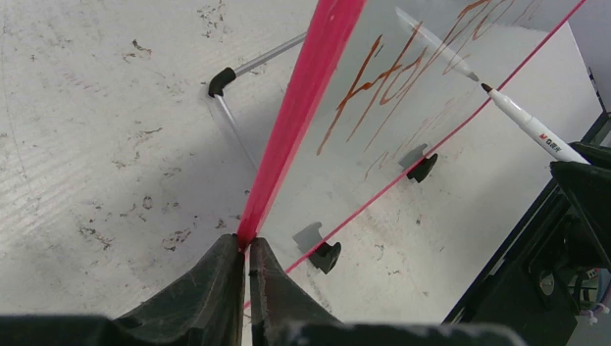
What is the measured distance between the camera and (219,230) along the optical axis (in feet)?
0.998

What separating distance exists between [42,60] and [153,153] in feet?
0.291

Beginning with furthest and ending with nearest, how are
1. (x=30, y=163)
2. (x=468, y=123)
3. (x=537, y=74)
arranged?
(x=537, y=74)
(x=468, y=123)
(x=30, y=163)

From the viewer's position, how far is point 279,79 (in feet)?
1.159

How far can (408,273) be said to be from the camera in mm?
410

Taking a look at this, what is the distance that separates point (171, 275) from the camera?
279mm

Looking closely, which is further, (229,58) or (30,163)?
(229,58)

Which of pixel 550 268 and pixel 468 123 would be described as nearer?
pixel 468 123

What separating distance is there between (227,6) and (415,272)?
29.3 cm

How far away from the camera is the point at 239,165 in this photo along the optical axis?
32.2 cm

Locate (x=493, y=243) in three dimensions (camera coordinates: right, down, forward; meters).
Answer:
(0.209, 0.080, 0.494)

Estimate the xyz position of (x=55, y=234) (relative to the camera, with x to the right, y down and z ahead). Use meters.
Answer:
(-0.153, 0.037, 0.242)

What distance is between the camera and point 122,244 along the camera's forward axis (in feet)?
0.864

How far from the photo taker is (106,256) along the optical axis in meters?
0.257

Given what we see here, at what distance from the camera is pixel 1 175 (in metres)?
0.229

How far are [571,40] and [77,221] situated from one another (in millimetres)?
699

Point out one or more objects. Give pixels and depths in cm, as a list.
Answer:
- marker (523, 118): 28.0 cm
